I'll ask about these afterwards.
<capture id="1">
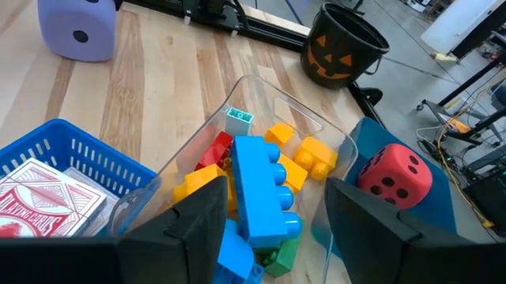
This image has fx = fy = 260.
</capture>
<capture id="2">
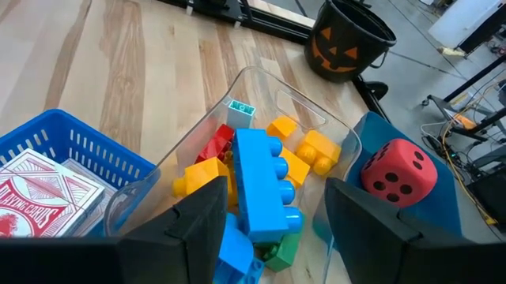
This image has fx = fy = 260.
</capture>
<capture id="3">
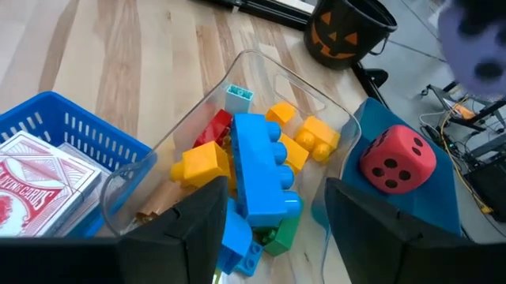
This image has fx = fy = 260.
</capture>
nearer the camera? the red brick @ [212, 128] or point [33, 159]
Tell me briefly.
Point [33, 159] is nearer the lens.
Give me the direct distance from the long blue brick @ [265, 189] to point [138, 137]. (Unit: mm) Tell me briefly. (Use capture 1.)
Around 176 mm, point to point.
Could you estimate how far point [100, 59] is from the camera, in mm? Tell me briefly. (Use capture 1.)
I'd say 368 mm.
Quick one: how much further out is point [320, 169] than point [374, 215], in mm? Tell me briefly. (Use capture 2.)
Depth difference is 316 mm.
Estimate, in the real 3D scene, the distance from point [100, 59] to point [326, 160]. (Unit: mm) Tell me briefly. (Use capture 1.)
approx 367 mm
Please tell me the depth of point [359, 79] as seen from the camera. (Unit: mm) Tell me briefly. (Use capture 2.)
Its depth is about 645 mm.
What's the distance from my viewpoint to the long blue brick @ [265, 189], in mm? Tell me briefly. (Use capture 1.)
Looks like 271 mm.
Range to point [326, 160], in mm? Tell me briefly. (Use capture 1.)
About 397 mm from the camera.
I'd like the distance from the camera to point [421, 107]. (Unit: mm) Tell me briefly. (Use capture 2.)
Around 3196 mm.
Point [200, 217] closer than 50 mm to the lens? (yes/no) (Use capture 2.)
No
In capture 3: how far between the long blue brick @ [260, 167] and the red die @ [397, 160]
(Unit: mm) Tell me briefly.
Just about 232 mm.
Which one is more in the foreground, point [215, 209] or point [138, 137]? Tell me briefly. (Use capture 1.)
It's point [215, 209].
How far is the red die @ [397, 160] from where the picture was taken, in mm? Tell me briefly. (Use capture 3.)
About 374 mm from the camera.
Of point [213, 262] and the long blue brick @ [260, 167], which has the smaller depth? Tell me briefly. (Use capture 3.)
Pretty sure it's point [213, 262].
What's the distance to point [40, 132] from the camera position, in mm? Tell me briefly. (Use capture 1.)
It's about 218 mm away.
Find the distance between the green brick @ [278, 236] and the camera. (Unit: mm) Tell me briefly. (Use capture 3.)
Estimated at 262 mm.
